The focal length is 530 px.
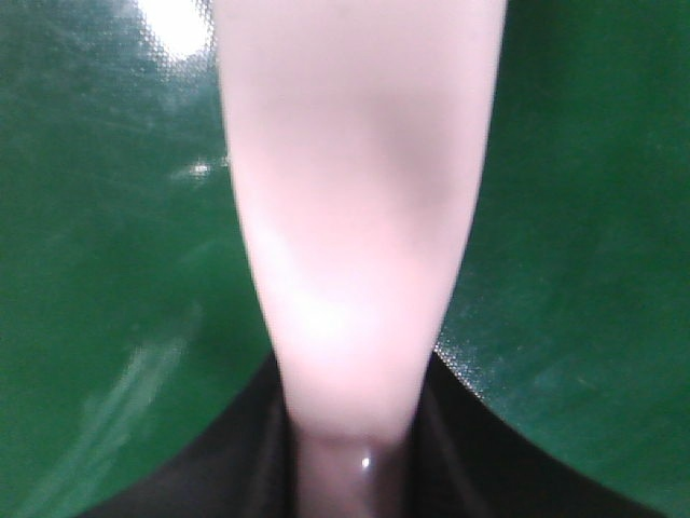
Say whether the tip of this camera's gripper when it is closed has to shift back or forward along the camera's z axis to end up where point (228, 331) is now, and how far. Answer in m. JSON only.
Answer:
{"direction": "forward", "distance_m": 0.043}

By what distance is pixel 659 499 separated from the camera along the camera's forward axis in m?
0.192

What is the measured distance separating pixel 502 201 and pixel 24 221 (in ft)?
0.432

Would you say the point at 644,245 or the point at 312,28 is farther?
the point at 644,245

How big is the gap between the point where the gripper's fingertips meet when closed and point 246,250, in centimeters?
5.2

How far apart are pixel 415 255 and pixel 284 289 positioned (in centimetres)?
2.3

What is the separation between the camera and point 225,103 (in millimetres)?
86

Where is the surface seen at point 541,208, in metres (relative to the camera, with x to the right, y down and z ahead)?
(0.053, -0.008, 0.146)

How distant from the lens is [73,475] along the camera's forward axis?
0.185 metres

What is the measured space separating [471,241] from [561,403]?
67 millimetres

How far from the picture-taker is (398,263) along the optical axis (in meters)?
0.087

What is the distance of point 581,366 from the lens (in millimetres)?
168

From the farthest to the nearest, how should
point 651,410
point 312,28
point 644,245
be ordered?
point 651,410 > point 644,245 > point 312,28

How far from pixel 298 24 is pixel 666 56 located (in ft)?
0.334

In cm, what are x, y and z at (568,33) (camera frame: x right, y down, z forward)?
(5.3, -4.9, 12.9)

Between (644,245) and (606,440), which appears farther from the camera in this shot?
(606,440)

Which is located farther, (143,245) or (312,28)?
(143,245)

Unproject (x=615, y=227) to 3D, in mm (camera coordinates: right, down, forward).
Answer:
(74, -3, 148)

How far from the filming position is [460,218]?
9.9 centimetres

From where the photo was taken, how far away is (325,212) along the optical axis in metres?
0.084

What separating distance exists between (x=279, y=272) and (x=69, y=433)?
0.439 ft

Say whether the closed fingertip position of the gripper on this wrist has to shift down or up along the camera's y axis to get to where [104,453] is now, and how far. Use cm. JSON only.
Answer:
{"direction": "down", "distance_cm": 4.2}

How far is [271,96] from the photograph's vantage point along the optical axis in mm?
80

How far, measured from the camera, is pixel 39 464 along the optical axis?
0.183m

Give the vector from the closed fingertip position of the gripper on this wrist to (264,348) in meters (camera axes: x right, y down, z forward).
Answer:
(-0.025, 0.003, 0.045)

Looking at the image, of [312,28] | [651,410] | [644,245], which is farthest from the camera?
[651,410]
